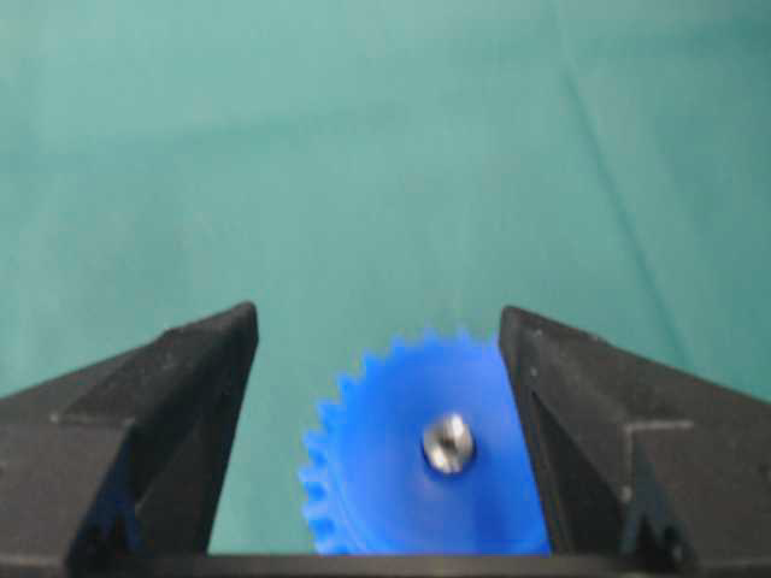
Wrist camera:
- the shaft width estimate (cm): 1.3
